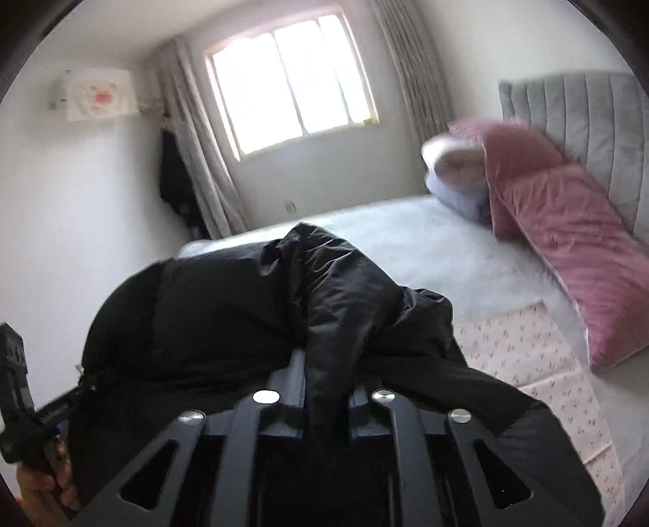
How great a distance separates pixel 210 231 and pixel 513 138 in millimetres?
2257

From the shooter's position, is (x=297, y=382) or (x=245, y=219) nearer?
(x=297, y=382)

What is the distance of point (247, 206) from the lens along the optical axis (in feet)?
7.534

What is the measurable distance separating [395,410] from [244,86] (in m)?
2.635

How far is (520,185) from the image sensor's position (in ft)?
1.944

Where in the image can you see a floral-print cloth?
(540, 365)

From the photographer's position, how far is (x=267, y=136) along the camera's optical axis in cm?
200.8

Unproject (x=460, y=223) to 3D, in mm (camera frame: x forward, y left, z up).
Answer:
(875, -534, 232)

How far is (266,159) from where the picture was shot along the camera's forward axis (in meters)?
2.063

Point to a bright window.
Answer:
[292,81]

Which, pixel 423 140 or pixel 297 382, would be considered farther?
pixel 423 140

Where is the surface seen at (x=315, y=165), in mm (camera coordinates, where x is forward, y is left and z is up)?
(2070, 101, 1040)

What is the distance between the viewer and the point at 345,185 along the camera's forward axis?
213.7cm

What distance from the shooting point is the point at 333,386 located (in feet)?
0.306

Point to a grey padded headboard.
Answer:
(576, 122)

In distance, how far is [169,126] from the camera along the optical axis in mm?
1646

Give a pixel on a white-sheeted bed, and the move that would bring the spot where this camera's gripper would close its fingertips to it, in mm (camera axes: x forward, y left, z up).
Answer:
(426, 251), offset (645, -327, 135)

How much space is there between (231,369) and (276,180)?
2291 mm

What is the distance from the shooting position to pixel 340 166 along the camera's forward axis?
6.747 ft

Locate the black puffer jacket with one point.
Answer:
(243, 316)

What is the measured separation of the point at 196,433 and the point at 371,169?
7.470 feet

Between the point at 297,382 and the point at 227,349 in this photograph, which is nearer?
the point at 297,382
